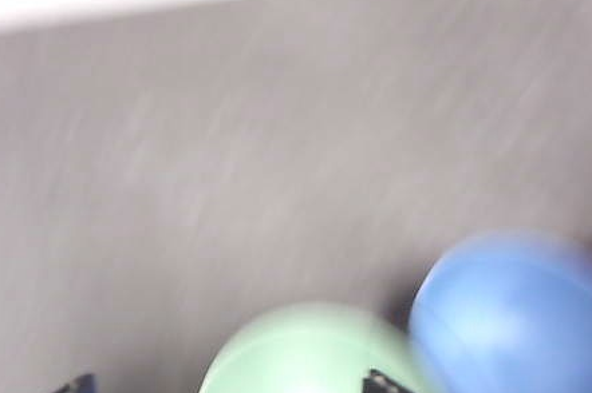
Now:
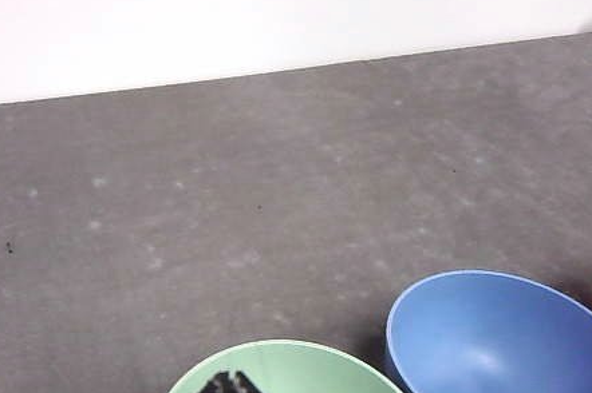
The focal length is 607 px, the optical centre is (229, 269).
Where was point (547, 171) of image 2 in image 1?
out of view
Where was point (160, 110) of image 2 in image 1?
[195, 27]
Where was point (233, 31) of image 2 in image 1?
out of view
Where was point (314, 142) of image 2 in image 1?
[355, 69]
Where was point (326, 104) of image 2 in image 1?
[369, 23]
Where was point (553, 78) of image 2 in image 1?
out of view
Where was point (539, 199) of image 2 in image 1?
[582, 141]
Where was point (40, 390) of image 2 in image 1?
[92, 334]
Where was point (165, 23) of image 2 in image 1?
out of view
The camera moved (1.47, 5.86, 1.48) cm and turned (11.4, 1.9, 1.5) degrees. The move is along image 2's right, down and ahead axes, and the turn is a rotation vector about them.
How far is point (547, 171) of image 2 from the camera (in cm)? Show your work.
Same point in image 1: out of view, so can't triangulate
Estimated depth ~ 66.4 cm
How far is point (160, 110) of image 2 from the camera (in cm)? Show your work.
Same point in image 1: (195, 27)
Lens distortion: small
With the camera's turn undone = (195, 27) rotated by (-11.4, -1.9, -1.5) degrees = (173, 159)
Disparity in y = 159 - 110 = 49 px
Pixels from centre = 159 - 269 = -110 px
Depth = (focal length * move down - pixels from centre * move ahead) / disparity = (607 * 5.86 - (-110) * 1.48) / 49 = (3557.02 - (-162.8)) / 49 = 3719.82 / 49 = 75.9 cm
